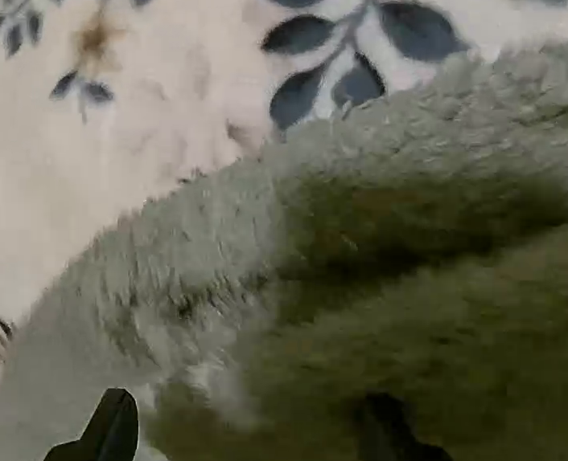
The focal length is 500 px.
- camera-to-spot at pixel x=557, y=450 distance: 3.3 inches
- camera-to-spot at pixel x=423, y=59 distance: 3.1 inches
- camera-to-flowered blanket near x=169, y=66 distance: 4.0 inches
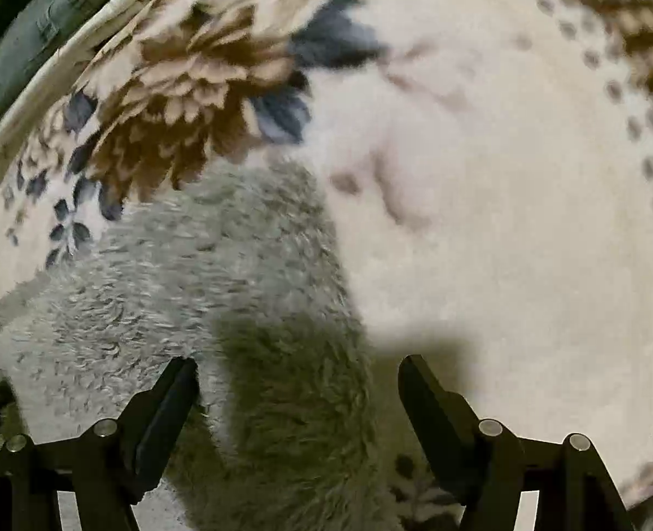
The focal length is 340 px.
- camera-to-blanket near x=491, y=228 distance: 4.0 inches
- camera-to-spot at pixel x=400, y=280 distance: 4.3 inches
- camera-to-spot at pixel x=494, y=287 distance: 3.9 inches
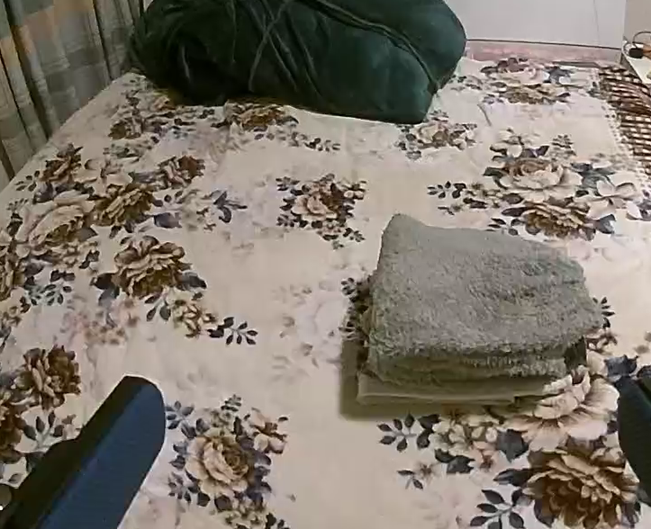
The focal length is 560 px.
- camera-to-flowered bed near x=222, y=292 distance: 34.7 inches
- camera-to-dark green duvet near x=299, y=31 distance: 51.1 inches
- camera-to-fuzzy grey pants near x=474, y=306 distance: 27.0 inches
